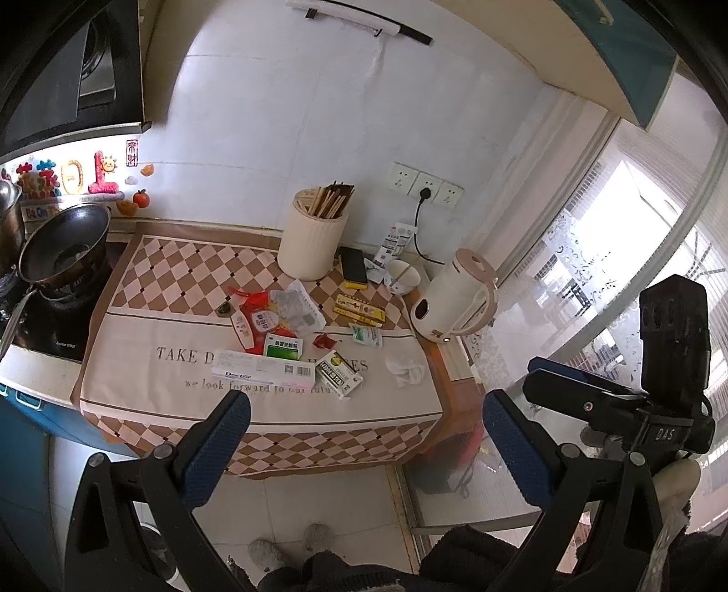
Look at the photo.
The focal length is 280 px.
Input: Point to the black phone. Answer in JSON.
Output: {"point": [353, 264]}
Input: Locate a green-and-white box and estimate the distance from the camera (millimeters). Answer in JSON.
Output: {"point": [283, 345], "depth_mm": 604}
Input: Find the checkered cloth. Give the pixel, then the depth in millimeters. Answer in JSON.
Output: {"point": [150, 360], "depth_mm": 427}
